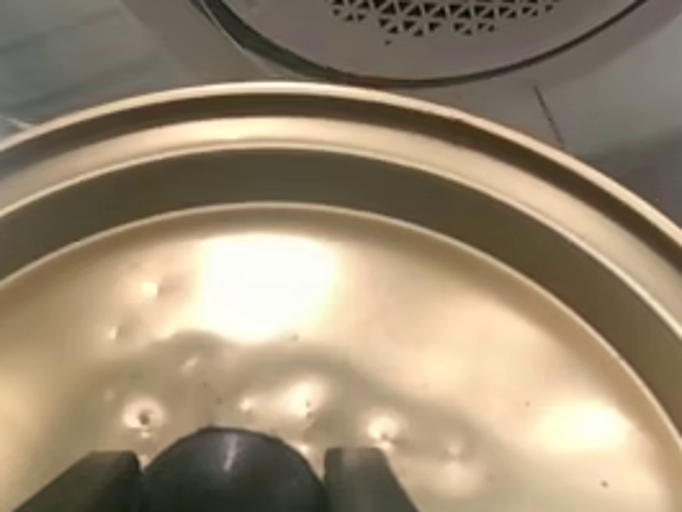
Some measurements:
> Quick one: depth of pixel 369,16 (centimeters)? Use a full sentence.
From the lens, pixel 369,16 is about 138.7 cm away.
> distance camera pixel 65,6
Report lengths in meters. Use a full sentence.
Pixel 65,6 is at a depth of 2.114 m.
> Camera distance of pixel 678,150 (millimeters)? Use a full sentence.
Pixel 678,150 has a depth from the camera of 2052 mm.
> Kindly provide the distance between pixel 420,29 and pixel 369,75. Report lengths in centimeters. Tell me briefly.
Straight-line distance, pixel 420,29 to pixel 369,75: 11.3 cm.
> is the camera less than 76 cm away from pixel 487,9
No.
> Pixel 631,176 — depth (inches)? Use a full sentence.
Measured from the camera, pixel 631,176 is 82.6 in away.
